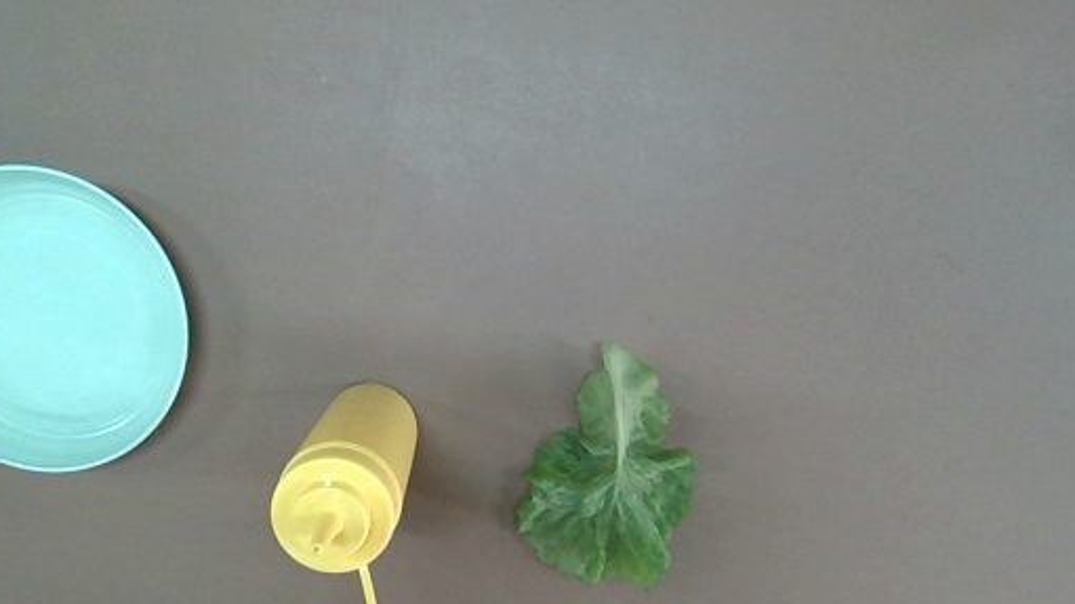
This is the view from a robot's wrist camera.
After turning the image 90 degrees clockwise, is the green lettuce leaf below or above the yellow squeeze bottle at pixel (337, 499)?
below
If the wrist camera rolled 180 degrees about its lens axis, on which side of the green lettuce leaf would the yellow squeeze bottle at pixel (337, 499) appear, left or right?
right
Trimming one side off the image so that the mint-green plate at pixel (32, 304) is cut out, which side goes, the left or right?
left
